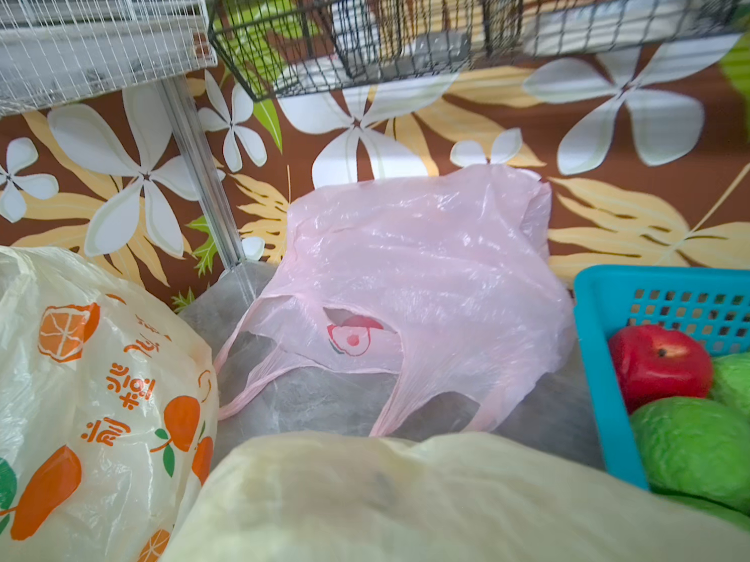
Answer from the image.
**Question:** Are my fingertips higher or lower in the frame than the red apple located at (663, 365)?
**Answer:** The fingertips are lower in the frame.

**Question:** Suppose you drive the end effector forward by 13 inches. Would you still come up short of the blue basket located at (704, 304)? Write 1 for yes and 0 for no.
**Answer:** 0

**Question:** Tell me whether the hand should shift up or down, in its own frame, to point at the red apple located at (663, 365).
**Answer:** It's down in the gripper's frame.

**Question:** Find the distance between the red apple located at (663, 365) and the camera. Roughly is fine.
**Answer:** About 10 inches.

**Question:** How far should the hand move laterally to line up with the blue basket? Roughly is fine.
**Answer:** Roughly 12 inches right for the blue basket.

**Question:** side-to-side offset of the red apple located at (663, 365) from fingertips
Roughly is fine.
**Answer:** It comes to 10 inches right.

